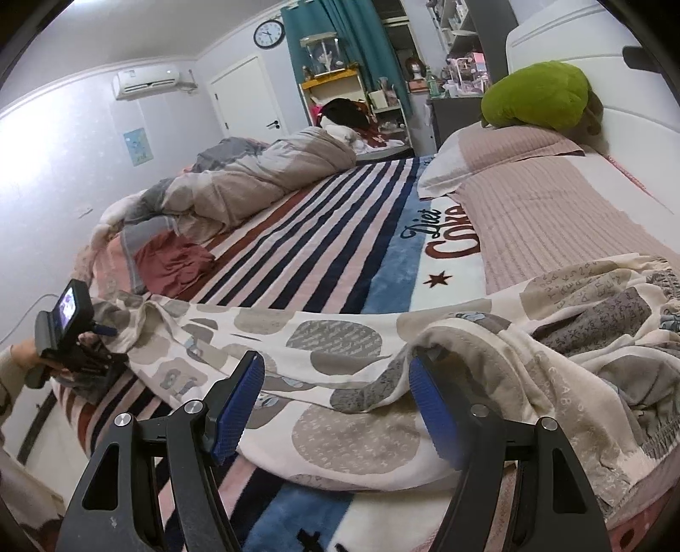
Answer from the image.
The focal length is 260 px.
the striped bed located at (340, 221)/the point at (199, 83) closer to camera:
The striped bed located at (340, 221).
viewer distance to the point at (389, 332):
28.7 centimetres.
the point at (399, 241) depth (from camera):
47.6 centimetres.
